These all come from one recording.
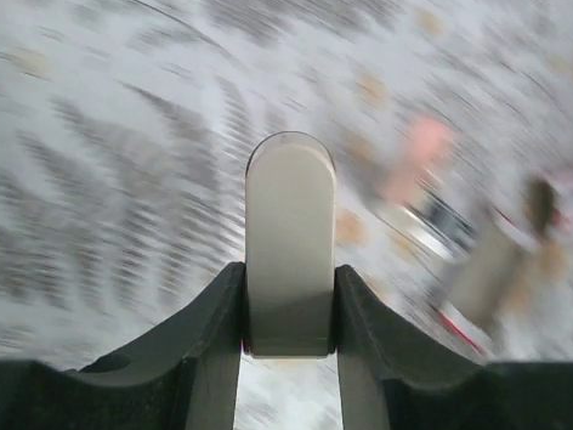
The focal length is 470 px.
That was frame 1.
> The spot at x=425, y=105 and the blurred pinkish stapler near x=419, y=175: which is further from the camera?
the spot at x=425, y=105
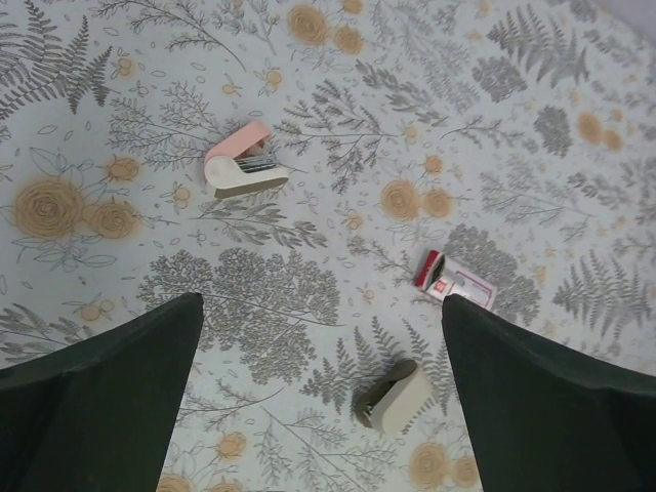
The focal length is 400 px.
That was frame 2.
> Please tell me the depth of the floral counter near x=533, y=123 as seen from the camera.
I'd estimate 446 mm.
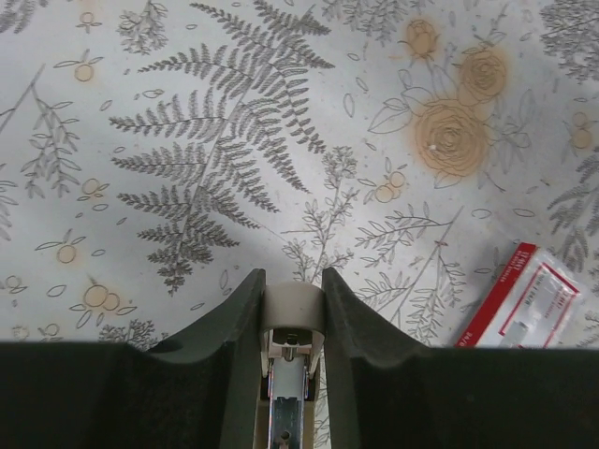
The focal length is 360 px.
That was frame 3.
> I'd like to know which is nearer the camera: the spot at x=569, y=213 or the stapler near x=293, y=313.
I'd say the stapler near x=293, y=313.
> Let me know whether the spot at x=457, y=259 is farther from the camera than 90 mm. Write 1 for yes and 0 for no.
1
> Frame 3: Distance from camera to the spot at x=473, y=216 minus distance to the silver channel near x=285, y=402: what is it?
Approximately 61 mm.
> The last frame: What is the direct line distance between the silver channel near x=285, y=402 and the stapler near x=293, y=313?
Close to 41 mm.
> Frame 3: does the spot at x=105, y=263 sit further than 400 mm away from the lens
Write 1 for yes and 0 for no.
0
